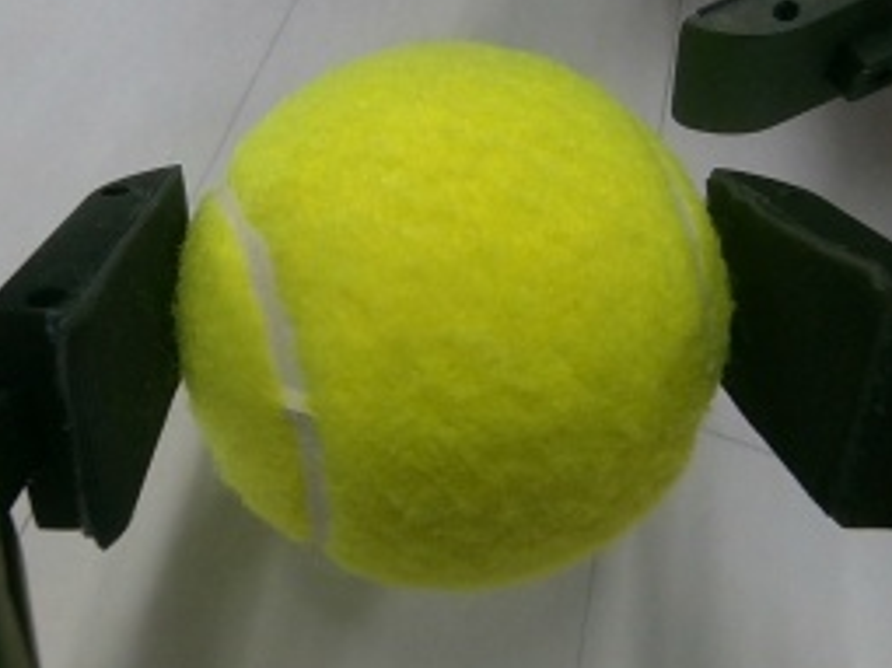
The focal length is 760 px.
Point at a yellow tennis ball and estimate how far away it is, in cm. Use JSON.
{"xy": [449, 309], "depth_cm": 6.1}
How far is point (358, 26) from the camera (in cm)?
18.1
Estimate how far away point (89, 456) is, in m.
0.075
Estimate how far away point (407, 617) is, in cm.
12.4
